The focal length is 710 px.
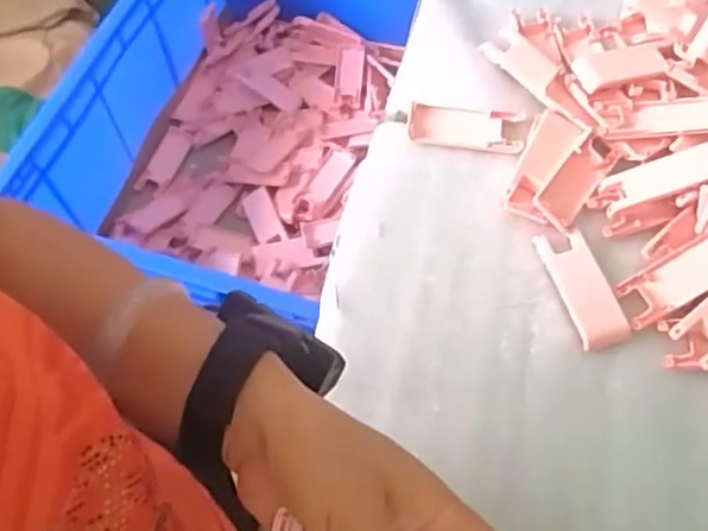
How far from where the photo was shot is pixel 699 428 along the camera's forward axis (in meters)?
0.529

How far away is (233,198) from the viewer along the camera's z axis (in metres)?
0.925

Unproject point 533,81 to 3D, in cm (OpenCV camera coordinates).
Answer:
(16.8, -17.2, 64.2)

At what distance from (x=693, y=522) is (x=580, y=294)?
0.179 metres

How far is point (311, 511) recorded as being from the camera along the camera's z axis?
293 millimetres

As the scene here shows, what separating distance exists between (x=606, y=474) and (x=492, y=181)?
25.0 centimetres

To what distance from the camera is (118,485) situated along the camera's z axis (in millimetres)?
258

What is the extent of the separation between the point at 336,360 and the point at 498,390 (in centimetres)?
21.5

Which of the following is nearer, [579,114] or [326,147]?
[579,114]

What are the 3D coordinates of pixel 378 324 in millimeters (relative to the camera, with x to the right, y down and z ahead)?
(19, 46, 563)

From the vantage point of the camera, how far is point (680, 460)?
1.724 ft

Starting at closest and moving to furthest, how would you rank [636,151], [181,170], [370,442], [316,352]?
[370,442], [316,352], [636,151], [181,170]

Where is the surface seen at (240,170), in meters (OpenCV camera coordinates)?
(-0.149, -0.126, 0.925)

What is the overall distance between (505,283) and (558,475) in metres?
0.151

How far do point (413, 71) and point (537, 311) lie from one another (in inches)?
10.40

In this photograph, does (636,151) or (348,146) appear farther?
(348,146)

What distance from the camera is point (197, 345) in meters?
0.339

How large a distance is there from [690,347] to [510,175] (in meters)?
0.199

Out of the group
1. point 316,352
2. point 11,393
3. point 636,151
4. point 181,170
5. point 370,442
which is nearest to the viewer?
point 11,393

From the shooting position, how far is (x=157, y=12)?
2.823ft

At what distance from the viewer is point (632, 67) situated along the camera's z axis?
2.062 feet

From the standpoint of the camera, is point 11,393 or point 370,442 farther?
point 370,442

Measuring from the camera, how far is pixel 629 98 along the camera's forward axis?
24.63 inches
